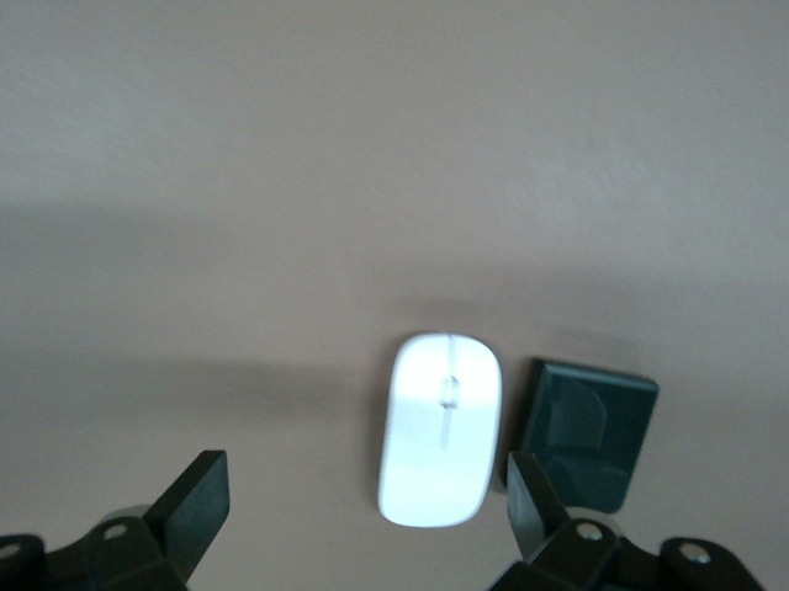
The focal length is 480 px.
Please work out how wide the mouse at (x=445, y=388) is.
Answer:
5.6 cm
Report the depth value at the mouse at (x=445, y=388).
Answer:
Maybe 23.4 cm.
